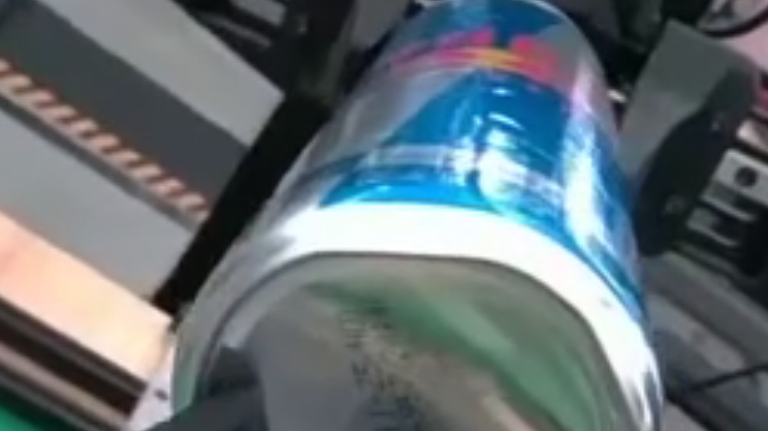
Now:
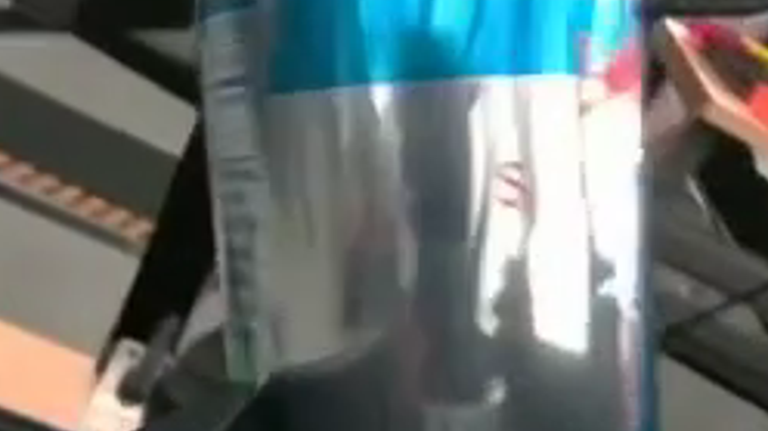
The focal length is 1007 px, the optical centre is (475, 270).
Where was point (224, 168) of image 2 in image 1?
moved
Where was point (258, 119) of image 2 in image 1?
moved
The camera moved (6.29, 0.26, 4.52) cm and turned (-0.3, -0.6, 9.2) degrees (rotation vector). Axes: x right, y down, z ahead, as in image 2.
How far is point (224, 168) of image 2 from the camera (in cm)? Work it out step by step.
Same point in image 1: it moved, so can't triangulate
Depth ≈ 11.4 cm
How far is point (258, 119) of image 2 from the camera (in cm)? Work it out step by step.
Same point in image 1: it moved, so can't triangulate
Depth ≈ 10.8 cm
